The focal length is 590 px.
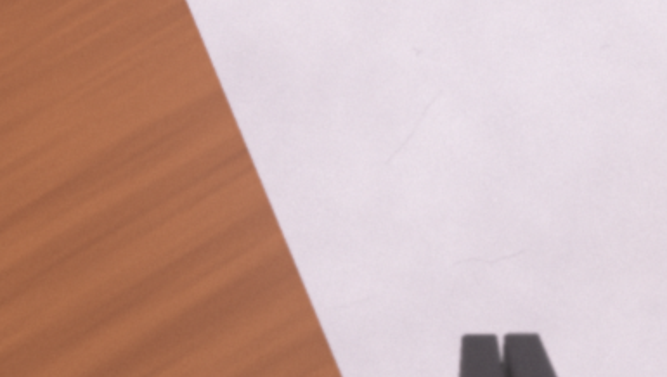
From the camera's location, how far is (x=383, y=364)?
0.155 m

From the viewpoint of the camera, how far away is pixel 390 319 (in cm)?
15.9

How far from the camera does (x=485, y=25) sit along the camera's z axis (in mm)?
179

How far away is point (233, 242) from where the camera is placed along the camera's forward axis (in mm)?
177

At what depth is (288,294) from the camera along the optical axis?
16.8 cm

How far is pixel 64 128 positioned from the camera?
20.2 cm

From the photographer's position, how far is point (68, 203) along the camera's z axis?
19.4 centimetres
